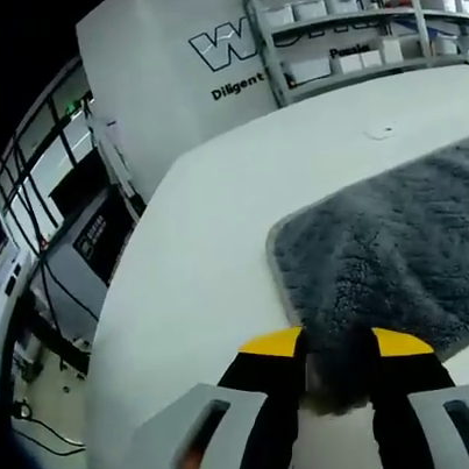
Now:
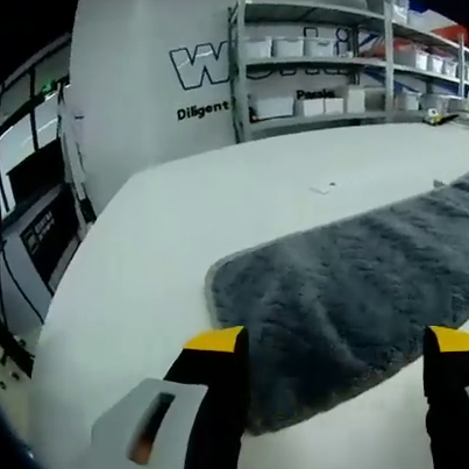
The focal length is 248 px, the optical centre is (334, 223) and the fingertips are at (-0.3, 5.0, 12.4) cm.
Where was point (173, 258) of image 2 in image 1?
[229, 230]
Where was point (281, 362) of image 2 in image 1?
[359, 326]
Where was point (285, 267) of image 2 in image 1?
[354, 214]
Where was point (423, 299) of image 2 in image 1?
out of view
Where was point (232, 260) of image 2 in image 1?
[293, 219]
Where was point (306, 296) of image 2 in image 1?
[383, 245]
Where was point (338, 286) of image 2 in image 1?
[415, 233]
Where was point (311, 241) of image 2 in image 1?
[377, 187]
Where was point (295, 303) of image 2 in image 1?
[370, 255]
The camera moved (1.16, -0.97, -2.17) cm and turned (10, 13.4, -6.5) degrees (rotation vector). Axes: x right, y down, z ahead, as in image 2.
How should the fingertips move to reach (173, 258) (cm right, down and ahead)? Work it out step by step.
Same point in image 1: (229, 230)
Lens distortion: too large to triangulate
Depth by eye: about 24.2 cm
Right of the camera: about -18.7 cm
Down from the camera: about 4.2 cm
From the fingertips = (right, down, depth) - fingertips = (-18.7, 4.2, 24.2) - (-0.3, 5.0, 12.4) = (-18.4, -0.8, 11.8) cm
Between the fingers? no
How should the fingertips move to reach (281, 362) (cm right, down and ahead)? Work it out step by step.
Same point in image 1: (359, 326)
Lens distortion: too large to triangulate
Depth by eye: about 13.5 cm
Right of the camera: about -3.4 cm
Down from the camera: about 8.7 cm
From the fingertips = (right, down, depth) - fingertips = (-3.4, 8.7, 13.5) - (-0.3, 5.0, 12.4) = (-3.1, 3.7, 1.1) cm
Between the fingers? no
